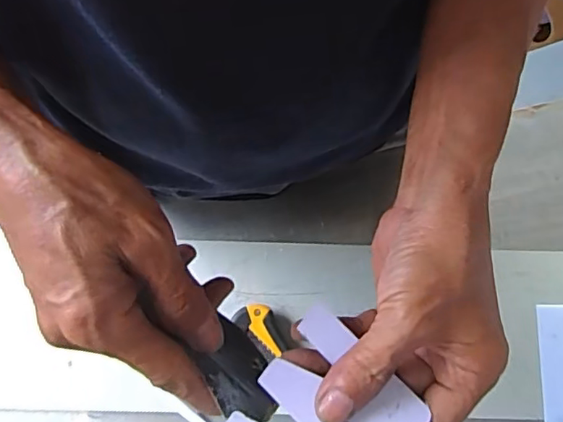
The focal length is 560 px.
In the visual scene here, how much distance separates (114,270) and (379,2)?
0.587 ft

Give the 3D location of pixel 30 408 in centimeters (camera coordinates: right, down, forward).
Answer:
(-19.6, 15.7, 46.4)

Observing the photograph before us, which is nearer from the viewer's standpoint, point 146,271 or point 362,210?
point 146,271

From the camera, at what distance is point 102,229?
0.787 ft

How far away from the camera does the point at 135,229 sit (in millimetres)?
246

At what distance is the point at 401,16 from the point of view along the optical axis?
287 millimetres

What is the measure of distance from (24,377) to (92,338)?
28.0 centimetres

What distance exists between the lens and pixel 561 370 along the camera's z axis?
42.4 centimetres

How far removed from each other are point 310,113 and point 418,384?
161 mm

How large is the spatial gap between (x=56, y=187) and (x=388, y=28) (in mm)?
177

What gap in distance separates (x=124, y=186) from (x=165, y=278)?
4.4 centimetres

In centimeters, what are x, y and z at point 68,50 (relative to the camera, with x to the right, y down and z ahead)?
(-9.9, -7.6, 28.2)

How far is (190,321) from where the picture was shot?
265 mm

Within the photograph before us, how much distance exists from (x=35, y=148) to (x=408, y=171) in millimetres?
174

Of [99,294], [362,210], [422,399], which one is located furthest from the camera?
[362,210]

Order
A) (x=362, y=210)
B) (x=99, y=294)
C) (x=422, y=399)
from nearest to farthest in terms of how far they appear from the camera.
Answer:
(x=99, y=294), (x=422, y=399), (x=362, y=210)

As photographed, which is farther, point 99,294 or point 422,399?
point 422,399

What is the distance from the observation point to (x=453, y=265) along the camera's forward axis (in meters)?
0.25

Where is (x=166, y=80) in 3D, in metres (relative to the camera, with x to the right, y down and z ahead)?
(-0.053, -0.062, 0.277)

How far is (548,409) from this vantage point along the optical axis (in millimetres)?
420

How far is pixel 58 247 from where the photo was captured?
0.776 feet

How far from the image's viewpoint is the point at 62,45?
0.28 meters
